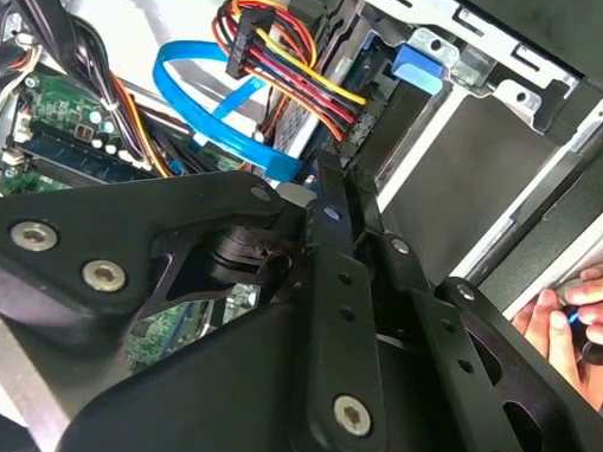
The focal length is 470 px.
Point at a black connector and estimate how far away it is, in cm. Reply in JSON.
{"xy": [256, 18], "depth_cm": 15.3}
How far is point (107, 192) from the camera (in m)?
0.085
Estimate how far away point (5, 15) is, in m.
0.210
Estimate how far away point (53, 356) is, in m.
0.065
